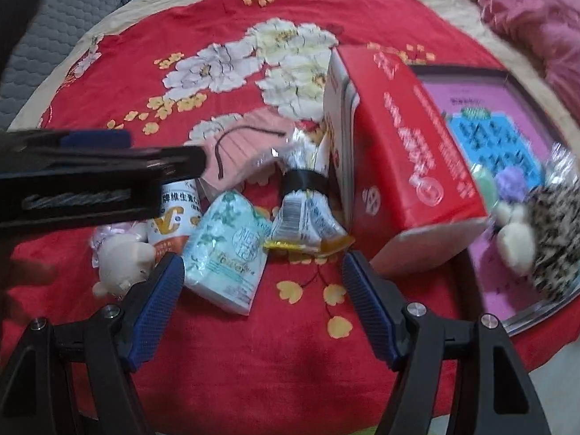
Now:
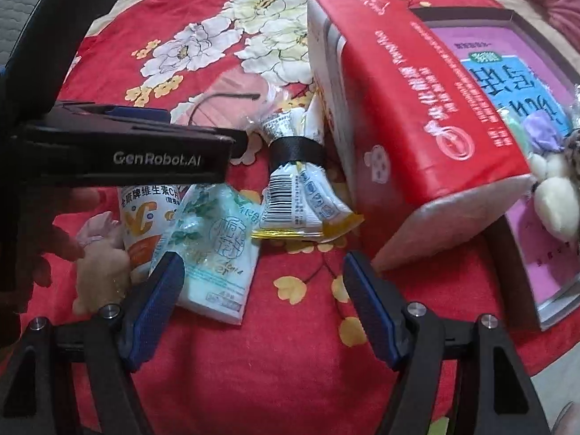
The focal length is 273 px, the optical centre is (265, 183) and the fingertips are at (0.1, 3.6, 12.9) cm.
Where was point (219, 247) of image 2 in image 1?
[239, 250]
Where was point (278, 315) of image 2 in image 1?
[278, 311]
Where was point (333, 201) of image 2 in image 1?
[332, 224]
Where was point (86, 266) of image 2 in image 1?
[109, 254]
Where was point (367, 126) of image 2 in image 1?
[366, 170]
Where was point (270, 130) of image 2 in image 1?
[286, 161]
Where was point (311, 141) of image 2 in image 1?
[319, 174]
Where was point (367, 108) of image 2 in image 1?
[368, 157]
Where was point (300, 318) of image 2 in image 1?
[296, 315]
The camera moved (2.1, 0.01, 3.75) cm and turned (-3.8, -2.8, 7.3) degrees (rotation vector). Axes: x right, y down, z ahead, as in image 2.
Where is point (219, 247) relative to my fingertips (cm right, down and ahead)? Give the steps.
Match in image 1: (239, 250)
Lens distortion: small
With the camera's turn undone = (239, 250) rotated by (3.8, 2.8, -7.3) degrees = (260, 233)
Parallax in x = 260 - 219 = 41 px
Pixels from centre = 260 - 265 = -5 px
Depth = (focal length × move right - pixels from centre × move ahead) / parallax = (273 × 2.1 - (-5) × 3.75) / 41 = (573.3 - (-18.75)) / 41 = 592.05 / 41 = 14.4 cm
Right of the camera = (x - centre x) × depth / focal length = (219 - 265) × 14.4 / 273 = -2.4 cm
Down from the camera = (y - centre y) × depth / focal length = (247 - 183) × 14.4 / 273 = 3.4 cm
From the fingertips = (right, down, depth) - fingertips = (-2.4, 3.4, 14.4) - (0.1, 3.6, 12.9) = (-2.5, -0.2, 1.5) cm
Would closing now pinch that exact spot? maybe
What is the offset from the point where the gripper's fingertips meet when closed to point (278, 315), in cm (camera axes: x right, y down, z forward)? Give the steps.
Match in image 1: (278, 311)
Lens distortion: small
With the camera's turn undone = (278, 311) rotated by (3.8, 2.8, -7.3) degrees = (306, 287)
Parallax in x = 306 - 278 = 28 px
Pixels from centre = 306 - 265 = 41 px
Depth = (focal length × move right - pixels from centre × move ahead) / parallax = (273 × 2.1 - 41 × 3.75) / 28 = (573.3 - 153.75) / 28 = 419.55 / 28 = 15.0 cm
Right of the camera ≈ 0.8 cm
Down from the camera ≈ 7.9 cm
From the fingertips = (right, down, depth) - fingertips = (0.8, 7.9, 15.0) - (0.1, 3.6, 12.9) = (0.7, 4.3, 2.1) cm
Would closing now pinch that exact spot? no
